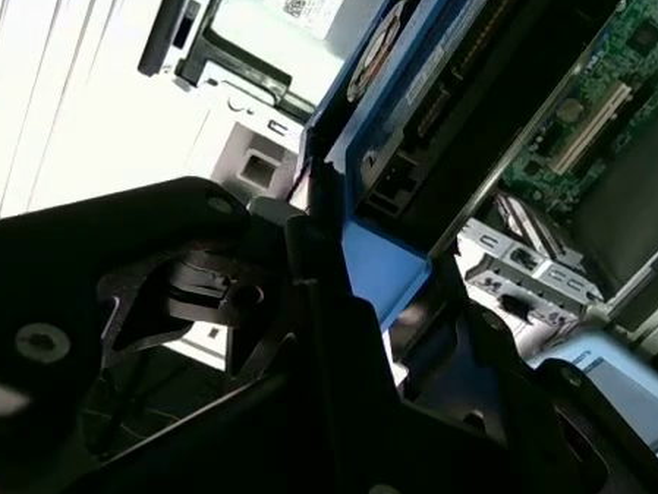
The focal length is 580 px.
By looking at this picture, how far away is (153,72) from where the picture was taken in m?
0.321

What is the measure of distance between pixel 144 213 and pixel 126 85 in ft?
1.474

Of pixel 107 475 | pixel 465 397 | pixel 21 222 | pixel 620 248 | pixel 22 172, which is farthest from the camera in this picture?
pixel 22 172

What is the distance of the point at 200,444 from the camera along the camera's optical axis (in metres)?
0.069

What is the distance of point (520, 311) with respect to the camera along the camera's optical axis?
0.436 metres

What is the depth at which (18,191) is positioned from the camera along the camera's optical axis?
1.820ft

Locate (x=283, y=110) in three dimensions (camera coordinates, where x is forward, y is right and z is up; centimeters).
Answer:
(33.3, -2.6, 7.8)

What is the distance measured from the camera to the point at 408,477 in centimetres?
7.1

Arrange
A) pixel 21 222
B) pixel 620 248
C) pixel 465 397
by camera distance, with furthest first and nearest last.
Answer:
pixel 620 248 > pixel 465 397 > pixel 21 222

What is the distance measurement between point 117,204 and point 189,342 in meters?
0.571

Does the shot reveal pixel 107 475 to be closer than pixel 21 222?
Yes

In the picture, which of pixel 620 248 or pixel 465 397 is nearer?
pixel 465 397

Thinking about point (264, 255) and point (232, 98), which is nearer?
point (264, 255)

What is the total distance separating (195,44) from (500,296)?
0.279m

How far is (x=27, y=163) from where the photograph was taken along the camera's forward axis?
54.0 centimetres

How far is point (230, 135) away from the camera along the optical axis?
0.515m

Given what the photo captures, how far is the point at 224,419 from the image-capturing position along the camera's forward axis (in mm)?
74

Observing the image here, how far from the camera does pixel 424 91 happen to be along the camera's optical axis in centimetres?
12.6

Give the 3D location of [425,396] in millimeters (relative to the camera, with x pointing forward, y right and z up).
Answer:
(120, 20, -31)

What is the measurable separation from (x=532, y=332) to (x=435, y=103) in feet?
1.759

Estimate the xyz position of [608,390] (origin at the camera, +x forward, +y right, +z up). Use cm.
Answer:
(60.5, 29.6, -15.2)

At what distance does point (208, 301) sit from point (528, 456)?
61 mm
